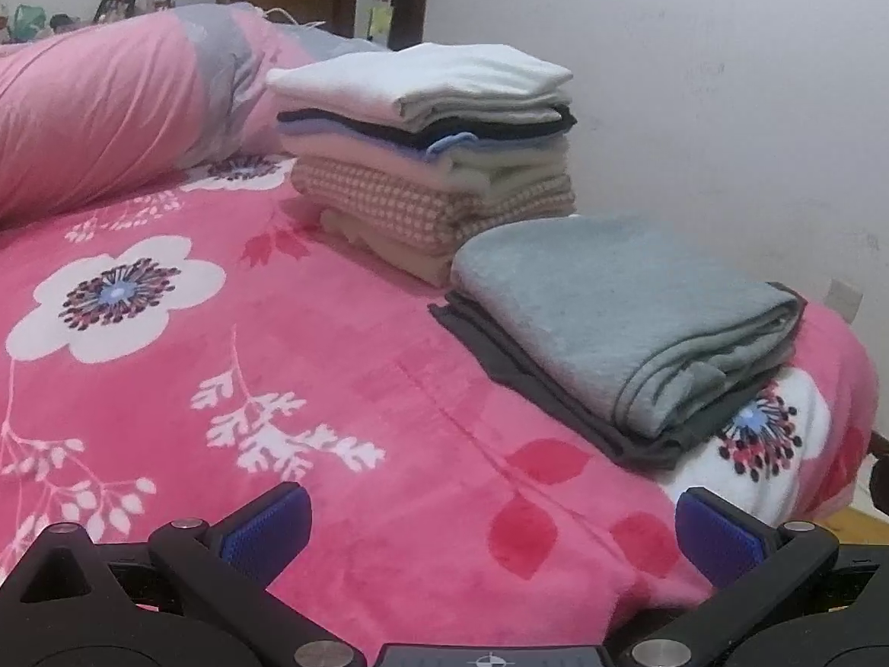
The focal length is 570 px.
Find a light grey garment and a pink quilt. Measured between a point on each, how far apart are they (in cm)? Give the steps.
Light grey garment: pixel (645, 327), depth ≈ 39.8 cm
Pink quilt: pixel (150, 359), depth ≈ 40.5 cm
Gap in the image plane ≈ 38.8 cm
Depth gap = 40.5 − 39.8 = 0.7 cm
Straight-line distance = √(gap in the image plane² + depth gap²) = √(38.8² + 0.7²) = 38.8 cm
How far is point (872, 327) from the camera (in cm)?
110.2
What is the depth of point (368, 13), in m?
2.83
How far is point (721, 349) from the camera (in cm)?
41.4
